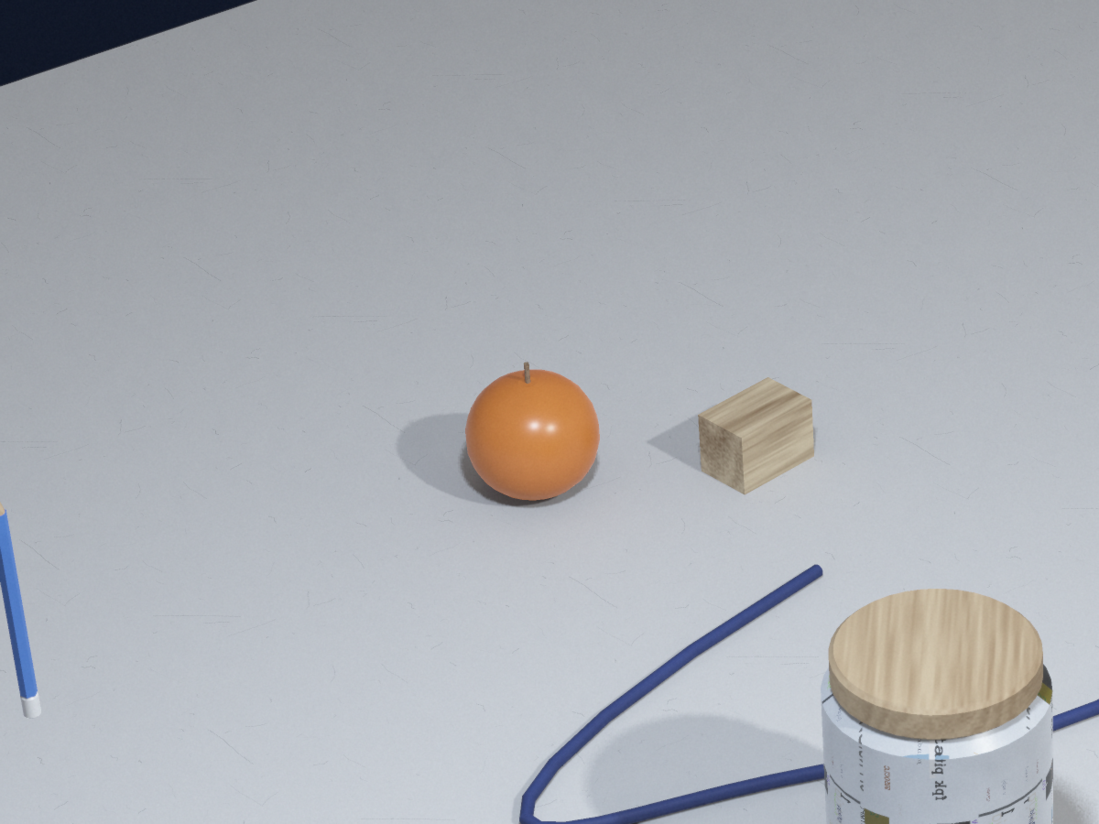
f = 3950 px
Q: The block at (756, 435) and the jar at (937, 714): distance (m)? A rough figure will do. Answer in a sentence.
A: distance from the block at (756, 435) to the jar at (937, 714) is roughly 0.4 m
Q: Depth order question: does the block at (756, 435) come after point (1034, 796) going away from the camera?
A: Yep
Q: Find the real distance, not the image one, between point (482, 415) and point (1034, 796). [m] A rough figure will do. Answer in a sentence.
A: The Euclidean distance from point (482, 415) to point (1034, 796) measures 0.4 m.
